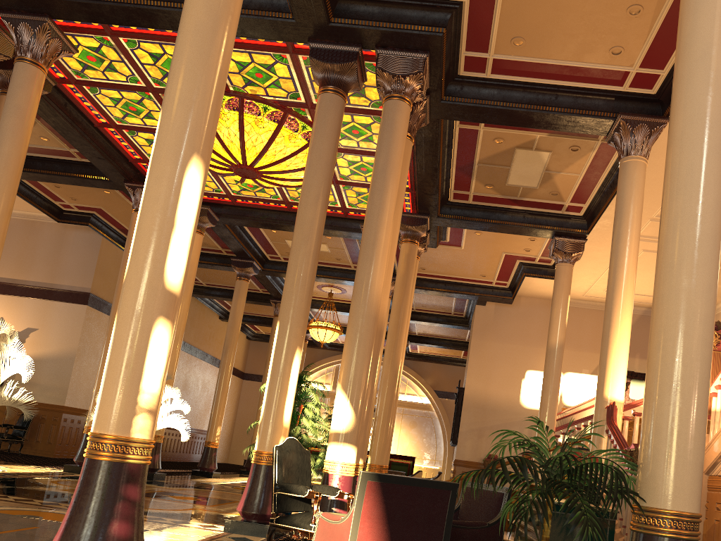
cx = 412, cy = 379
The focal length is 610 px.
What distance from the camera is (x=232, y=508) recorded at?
9136 millimetres

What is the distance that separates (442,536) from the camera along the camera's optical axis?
11.7ft

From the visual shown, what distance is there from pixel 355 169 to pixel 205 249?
25.2 feet

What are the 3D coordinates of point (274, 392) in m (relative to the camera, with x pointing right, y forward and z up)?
(-1.53, 6.99, -0.15)

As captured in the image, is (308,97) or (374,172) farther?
(308,97)

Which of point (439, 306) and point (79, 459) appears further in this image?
point (439, 306)

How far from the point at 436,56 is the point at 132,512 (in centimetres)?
638

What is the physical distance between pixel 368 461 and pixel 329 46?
7035 millimetres

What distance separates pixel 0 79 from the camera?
340 inches

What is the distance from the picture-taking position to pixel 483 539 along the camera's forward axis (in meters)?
4.44

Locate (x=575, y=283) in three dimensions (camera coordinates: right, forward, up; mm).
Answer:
(4408, 16300, 2557)

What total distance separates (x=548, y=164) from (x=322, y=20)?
4606mm

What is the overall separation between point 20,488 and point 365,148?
7.30 metres

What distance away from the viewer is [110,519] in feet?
11.3

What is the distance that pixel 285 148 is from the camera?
10.0 metres

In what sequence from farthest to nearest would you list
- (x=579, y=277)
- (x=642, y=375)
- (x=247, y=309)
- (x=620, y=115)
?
(x=247, y=309)
(x=642, y=375)
(x=579, y=277)
(x=620, y=115)

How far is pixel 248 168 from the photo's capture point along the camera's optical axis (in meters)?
10.4

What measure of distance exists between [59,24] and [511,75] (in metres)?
6.12

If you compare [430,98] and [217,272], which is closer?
[430,98]

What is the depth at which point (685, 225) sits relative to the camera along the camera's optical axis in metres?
3.58

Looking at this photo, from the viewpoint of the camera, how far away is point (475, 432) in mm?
17531

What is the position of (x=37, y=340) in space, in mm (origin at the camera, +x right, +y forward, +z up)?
(-9683, 15951, 1017)

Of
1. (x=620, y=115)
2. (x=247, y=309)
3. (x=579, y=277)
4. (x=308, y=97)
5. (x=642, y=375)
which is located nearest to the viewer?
(x=620, y=115)
